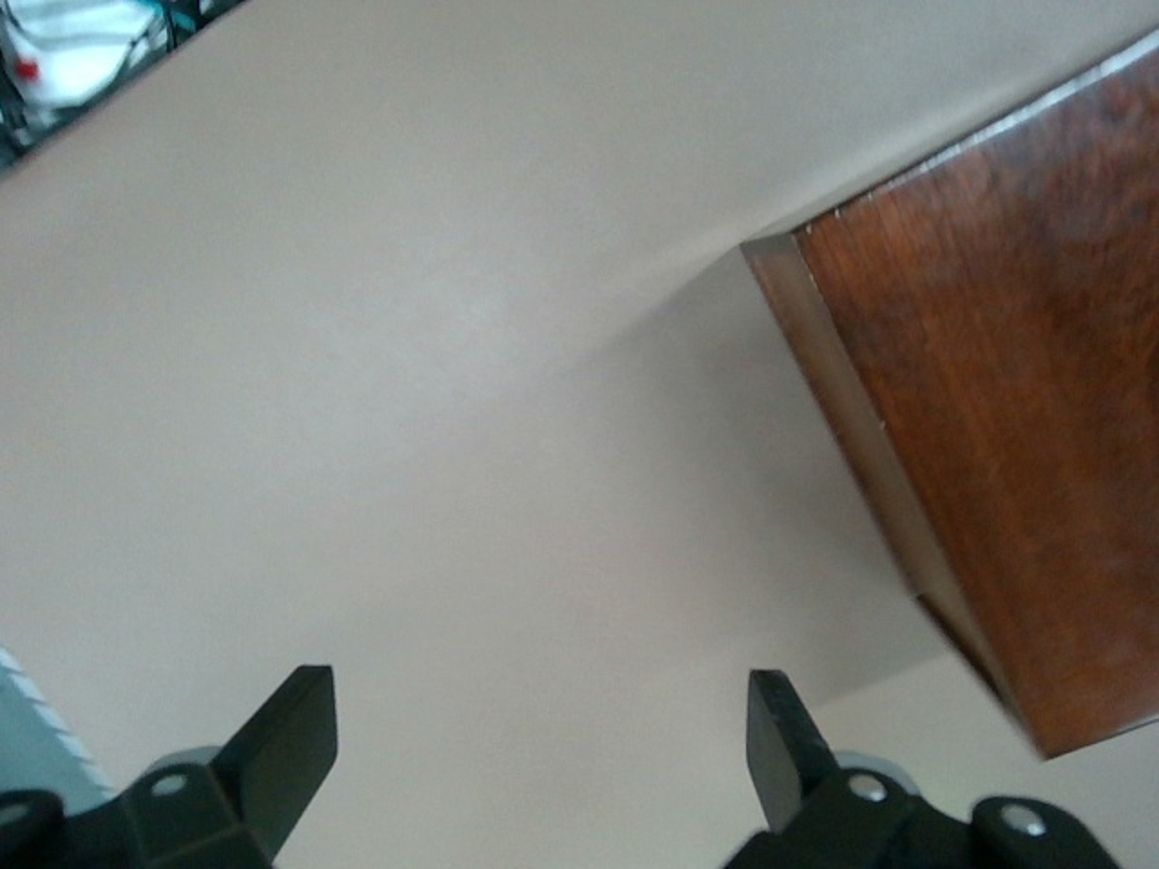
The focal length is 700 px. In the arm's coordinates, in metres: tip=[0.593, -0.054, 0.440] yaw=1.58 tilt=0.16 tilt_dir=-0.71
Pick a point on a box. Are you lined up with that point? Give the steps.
Box: pixel (1015, 399)
Going straight down, the gripper lands at: (628, 405)
Gap right in the picture ≈ 0.212 m
Gap up in the picture ≈ 0.036 m
Picture right, in the arm's axes = (cos(yaw), sin(yaw)) = (cos(1.58), sin(1.58)) = (-0.009, 1.000)
Picture up, in the arm's axes = (-sin(yaw), cos(yaw)) = (-1.000, -0.009)
Move = gap right × picture right + gap up × picture up = 0.212 × (-0.009, 1.000) + 0.036 × (-1.000, -0.009) = (-0.038, 0.212) m
Goal = tip + move = (0.593, -0.054) + (-0.038, 0.212) = (0.555, 0.158) m
Length of the move = √((-0.038)² + 0.212²) = 0.215 m
Lined up (within 0.02 m)? 0.215 ≥ 0.02, so no
